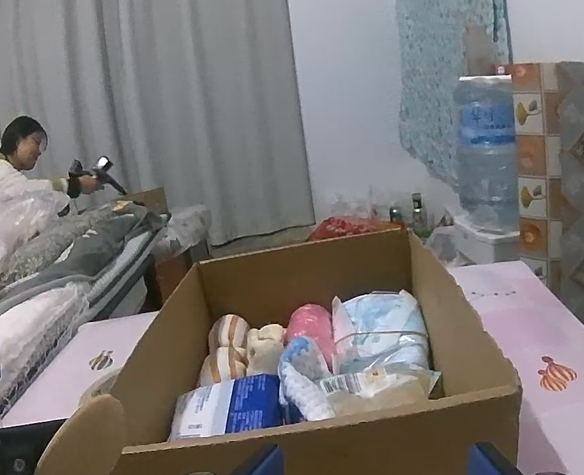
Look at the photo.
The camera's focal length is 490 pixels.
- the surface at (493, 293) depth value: 22 in.
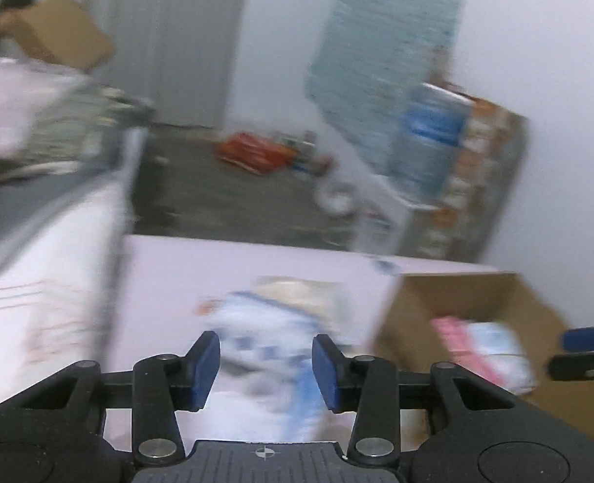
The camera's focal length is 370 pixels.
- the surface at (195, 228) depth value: 57 in.
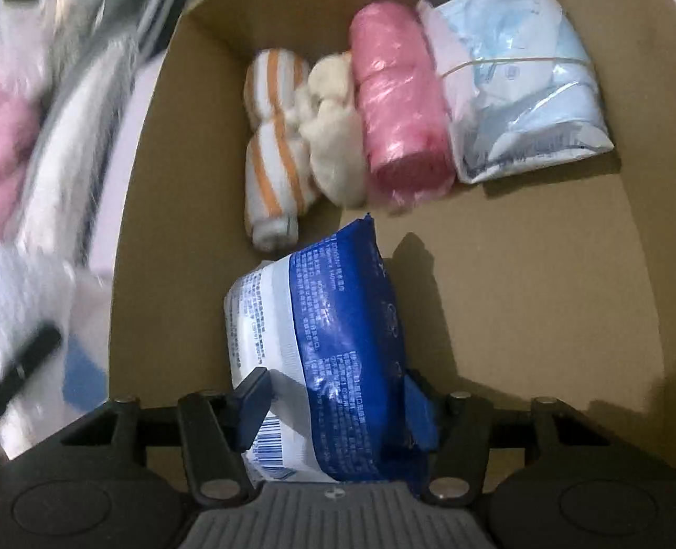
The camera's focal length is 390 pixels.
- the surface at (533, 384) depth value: 6 in.
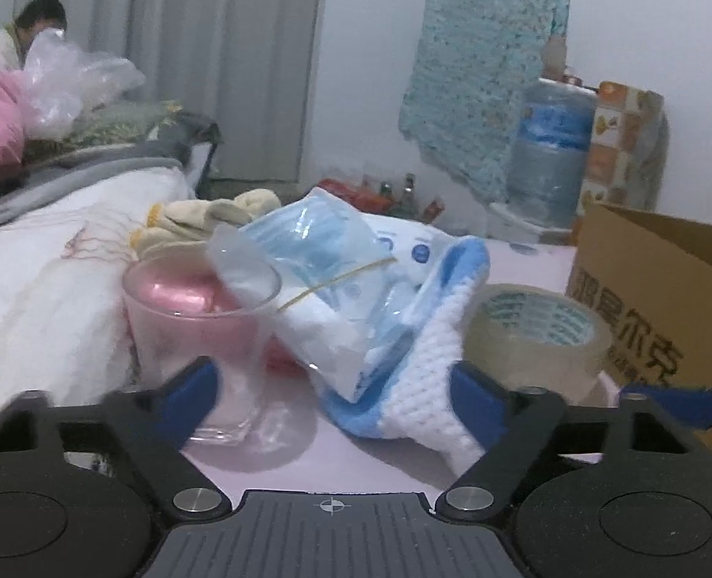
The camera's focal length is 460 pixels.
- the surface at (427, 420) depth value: 8 in.
